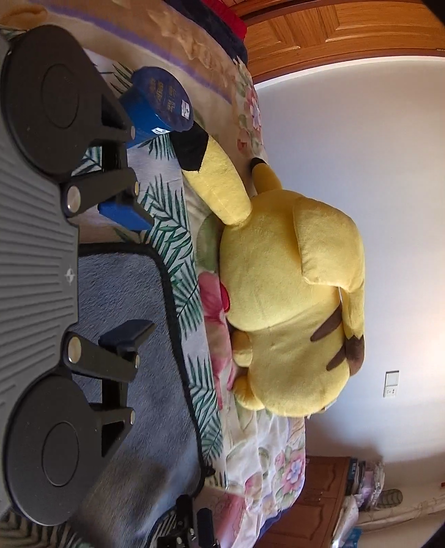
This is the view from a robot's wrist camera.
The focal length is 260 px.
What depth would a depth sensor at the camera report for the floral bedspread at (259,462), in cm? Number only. 45.0
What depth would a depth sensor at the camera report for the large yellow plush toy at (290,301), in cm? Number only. 33.9
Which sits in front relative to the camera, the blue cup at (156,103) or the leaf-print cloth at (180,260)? blue cup
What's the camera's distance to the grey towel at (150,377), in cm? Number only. 20.8
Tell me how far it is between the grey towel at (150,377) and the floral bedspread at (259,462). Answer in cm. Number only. 44.1
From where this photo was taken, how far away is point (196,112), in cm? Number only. 34.9
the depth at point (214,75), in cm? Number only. 37.8
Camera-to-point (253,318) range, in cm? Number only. 36.0
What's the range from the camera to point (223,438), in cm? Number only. 34.2
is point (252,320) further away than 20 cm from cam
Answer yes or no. Yes.
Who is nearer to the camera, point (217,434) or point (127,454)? point (127,454)
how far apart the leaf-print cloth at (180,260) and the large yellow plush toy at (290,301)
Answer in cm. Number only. 16.5
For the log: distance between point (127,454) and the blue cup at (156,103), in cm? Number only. 28.4
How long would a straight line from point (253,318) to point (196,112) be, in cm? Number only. 33.4
